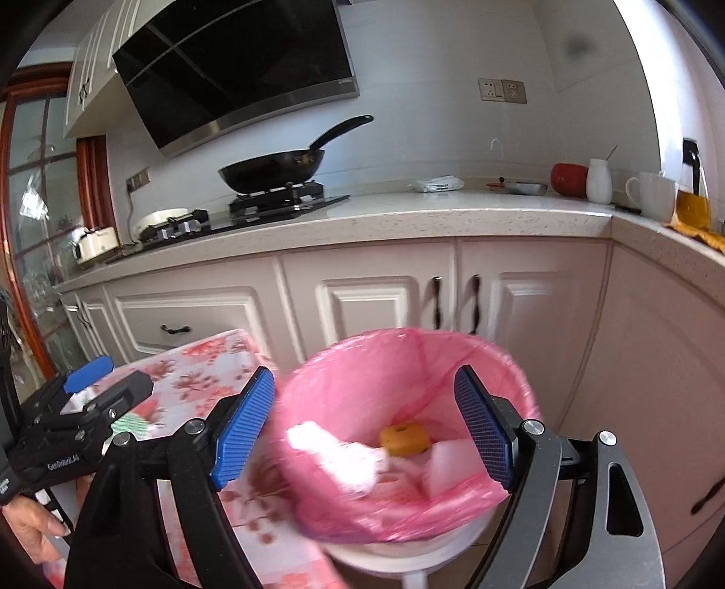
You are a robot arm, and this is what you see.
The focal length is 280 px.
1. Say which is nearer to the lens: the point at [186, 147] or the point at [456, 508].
point at [456, 508]
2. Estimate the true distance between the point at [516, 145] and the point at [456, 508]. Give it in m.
1.029
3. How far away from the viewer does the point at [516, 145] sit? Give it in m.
0.759
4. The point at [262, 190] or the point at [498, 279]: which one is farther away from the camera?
point at [262, 190]
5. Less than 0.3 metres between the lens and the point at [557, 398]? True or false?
False
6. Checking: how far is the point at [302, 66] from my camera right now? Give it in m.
0.642
